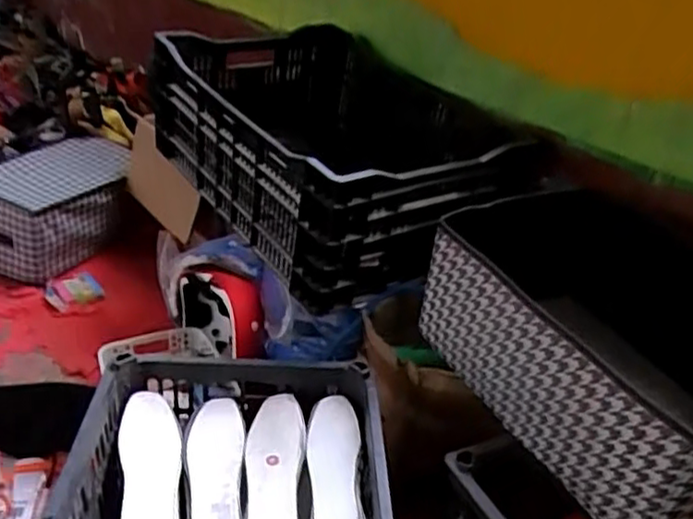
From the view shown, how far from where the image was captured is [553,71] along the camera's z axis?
3.672ft

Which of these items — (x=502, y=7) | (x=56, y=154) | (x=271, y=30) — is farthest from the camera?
(x=56, y=154)

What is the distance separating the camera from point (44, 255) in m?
1.642

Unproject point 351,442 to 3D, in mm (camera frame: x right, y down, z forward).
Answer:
(6, 227, 841)

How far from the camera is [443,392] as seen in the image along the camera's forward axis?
2.970 ft

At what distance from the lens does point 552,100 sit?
1.155 m

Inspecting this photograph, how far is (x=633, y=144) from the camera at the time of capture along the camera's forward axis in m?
1.010

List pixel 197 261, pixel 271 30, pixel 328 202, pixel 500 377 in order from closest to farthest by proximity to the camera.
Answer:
pixel 500 377 → pixel 328 202 → pixel 197 261 → pixel 271 30

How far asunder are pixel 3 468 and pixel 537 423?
771 millimetres

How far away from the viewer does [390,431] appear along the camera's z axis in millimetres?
970

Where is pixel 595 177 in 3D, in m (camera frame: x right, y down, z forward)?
(0.390, -0.128, 1.065)

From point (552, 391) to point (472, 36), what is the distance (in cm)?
63.3

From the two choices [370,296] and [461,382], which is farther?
[370,296]

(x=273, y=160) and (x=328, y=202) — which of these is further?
(x=273, y=160)

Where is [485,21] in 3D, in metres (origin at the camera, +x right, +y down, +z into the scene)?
(0.217, -0.371, 1.058)

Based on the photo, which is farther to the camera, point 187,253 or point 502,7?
point 187,253

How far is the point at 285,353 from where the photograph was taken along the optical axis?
44.62 inches

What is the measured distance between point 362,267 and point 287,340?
0.711 feet

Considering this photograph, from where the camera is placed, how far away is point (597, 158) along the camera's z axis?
1068 mm

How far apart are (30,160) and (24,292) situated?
483mm

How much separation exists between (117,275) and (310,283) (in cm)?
78.2

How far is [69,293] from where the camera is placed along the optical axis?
1.570 meters

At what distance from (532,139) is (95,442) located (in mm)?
753
